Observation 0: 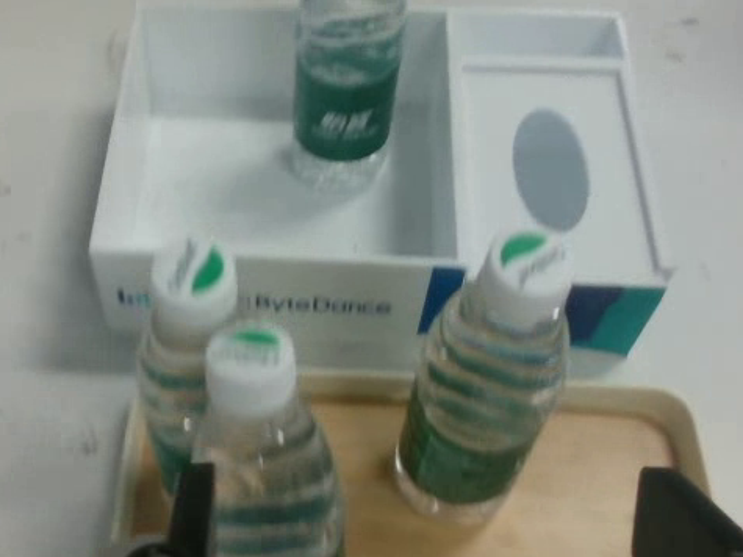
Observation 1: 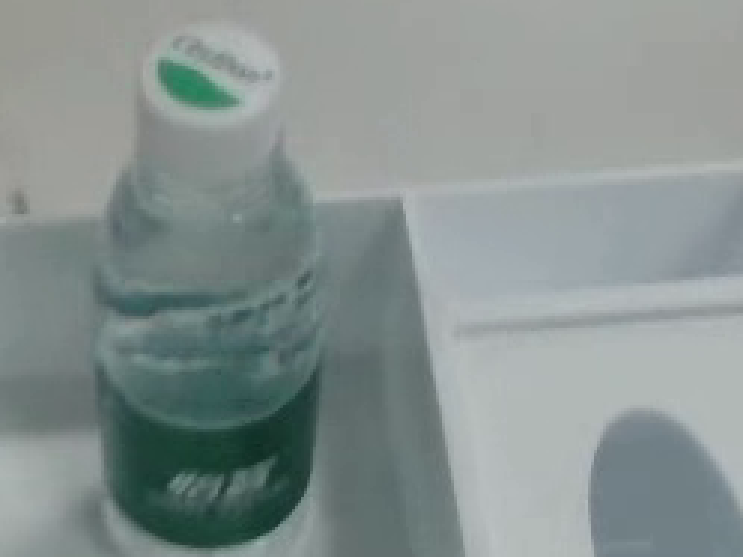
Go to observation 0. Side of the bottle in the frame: right.
